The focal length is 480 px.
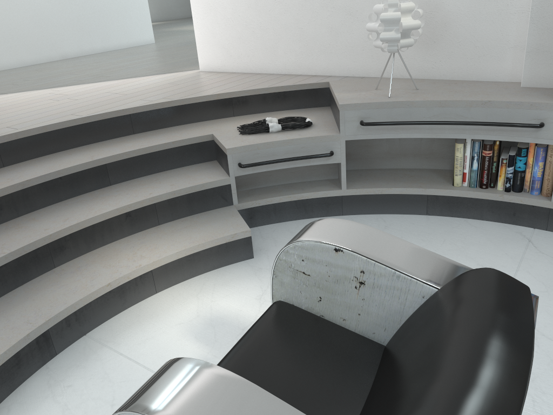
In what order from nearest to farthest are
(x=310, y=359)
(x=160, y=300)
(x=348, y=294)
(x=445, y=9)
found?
(x=310, y=359)
(x=348, y=294)
(x=160, y=300)
(x=445, y=9)

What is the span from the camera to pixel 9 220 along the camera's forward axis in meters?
2.42

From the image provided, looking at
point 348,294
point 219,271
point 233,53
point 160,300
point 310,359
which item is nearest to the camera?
point 310,359

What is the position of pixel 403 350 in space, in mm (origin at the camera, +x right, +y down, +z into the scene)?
(290, 360, 1091)

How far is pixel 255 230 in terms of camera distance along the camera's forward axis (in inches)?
113

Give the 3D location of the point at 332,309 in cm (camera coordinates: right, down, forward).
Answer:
(17, 34, 142)

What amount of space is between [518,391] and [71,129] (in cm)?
275

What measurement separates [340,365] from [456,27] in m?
2.39

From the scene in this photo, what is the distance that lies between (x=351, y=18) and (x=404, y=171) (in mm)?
1111

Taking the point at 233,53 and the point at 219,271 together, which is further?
the point at 233,53

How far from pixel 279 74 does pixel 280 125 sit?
1.02 meters

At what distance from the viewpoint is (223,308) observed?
218 cm

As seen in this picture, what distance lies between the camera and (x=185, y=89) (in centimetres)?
346

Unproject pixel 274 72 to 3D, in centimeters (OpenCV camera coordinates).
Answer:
(-1, -96, 379)

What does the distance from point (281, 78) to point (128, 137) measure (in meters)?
1.22

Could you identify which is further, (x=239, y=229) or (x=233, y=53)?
(x=233, y=53)

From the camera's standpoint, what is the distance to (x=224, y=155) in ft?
9.06

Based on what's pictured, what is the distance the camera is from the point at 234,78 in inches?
148

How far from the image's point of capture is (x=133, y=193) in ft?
8.64

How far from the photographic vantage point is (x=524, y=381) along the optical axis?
2.62ft

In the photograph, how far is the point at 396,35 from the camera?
259 centimetres

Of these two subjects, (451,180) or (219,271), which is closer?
(219,271)

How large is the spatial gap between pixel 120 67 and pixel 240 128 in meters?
2.53
